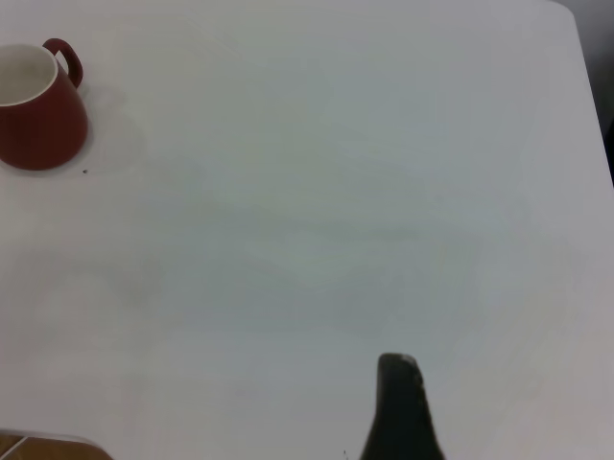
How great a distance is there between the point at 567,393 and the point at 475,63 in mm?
366

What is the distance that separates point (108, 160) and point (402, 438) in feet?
1.744

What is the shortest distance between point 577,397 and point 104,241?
1.378 ft

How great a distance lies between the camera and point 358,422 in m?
0.456

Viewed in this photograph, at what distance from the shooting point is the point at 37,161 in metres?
0.543

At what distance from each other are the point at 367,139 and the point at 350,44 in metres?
0.136

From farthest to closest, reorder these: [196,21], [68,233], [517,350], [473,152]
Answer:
[196,21], [473,152], [68,233], [517,350]

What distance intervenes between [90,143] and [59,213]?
83 mm

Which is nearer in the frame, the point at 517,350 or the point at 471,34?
the point at 517,350

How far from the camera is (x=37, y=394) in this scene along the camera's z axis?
1.507 ft

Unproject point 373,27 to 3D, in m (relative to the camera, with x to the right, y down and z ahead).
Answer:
(0.083, -0.240, 0.677)

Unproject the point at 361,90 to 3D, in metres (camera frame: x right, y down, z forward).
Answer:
(0.064, -0.156, 0.629)

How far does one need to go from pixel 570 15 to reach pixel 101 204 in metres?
0.575

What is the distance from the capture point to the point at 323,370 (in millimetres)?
475

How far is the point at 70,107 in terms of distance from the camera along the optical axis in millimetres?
523

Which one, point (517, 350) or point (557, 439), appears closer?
point (557, 439)

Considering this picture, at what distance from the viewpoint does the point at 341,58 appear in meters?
0.651

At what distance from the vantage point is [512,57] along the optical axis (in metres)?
0.660

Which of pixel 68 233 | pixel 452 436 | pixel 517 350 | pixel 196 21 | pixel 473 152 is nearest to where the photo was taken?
pixel 452 436

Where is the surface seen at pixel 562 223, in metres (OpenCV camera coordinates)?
(0.245, -0.011, 0.552)

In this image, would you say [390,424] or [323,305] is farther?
[323,305]

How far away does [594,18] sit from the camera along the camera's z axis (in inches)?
30.28

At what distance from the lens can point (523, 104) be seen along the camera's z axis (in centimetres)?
62.5
